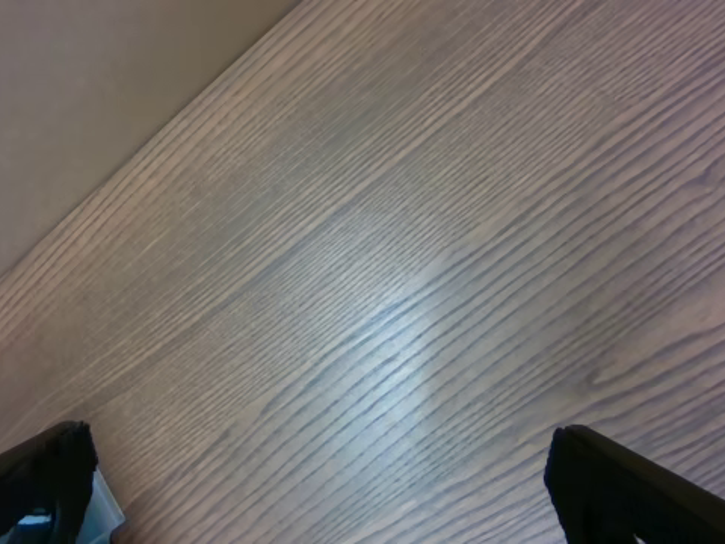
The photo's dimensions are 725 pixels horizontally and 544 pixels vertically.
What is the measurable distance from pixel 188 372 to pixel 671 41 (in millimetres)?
444

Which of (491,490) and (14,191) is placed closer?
(491,490)

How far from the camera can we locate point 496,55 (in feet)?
1.264

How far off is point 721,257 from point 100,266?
1.596 feet

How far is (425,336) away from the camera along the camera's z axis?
372 mm

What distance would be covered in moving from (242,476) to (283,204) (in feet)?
0.733

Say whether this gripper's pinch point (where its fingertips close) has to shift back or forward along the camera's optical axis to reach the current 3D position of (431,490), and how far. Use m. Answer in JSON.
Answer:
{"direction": "forward", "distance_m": 0.264}

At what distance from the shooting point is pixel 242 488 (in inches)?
15.17

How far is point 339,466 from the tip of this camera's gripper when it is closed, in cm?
30.1

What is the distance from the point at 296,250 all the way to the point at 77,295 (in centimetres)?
21.8

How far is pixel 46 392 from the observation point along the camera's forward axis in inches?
16.97

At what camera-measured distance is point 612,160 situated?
1.183ft

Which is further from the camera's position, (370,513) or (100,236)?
(100,236)

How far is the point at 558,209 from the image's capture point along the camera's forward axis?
36.4 centimetres

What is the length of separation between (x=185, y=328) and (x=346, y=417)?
15.7 centimetres

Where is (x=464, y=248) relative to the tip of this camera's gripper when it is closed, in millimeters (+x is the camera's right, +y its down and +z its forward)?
(83, -52, 279)

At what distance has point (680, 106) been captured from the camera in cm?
35.6

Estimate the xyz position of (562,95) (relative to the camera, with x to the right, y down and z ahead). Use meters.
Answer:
(0.146, -0.130, 0.372)

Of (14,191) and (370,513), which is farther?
(14,191)

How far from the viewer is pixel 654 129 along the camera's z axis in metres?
0.358

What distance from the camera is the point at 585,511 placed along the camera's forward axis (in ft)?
0.285

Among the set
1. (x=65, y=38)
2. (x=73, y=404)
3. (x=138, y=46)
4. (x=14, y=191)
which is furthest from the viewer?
(x=73, y=404)

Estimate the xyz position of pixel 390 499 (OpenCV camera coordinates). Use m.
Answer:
(0.020, 0.167, 0.363)

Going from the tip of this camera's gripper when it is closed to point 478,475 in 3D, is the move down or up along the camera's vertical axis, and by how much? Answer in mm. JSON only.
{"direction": "down", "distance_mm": 109}

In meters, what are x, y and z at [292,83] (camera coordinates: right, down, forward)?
(-0.061, -0.162, 0.416)

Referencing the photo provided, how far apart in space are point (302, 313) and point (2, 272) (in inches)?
12.44

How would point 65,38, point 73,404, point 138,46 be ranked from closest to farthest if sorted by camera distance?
point 65,38 → point 138,46 → point 73,404
